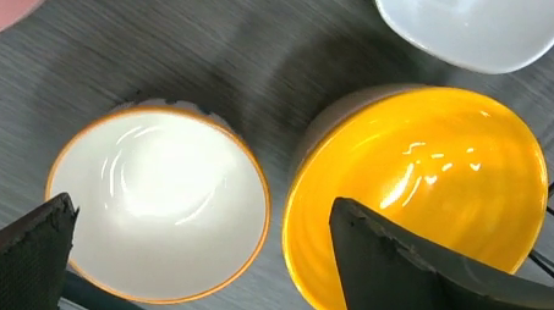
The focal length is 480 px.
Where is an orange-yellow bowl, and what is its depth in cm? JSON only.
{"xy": [440, 159], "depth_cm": 24.9}
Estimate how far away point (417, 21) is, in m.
0.24
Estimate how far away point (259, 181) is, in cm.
23.8
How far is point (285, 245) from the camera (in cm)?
21.8
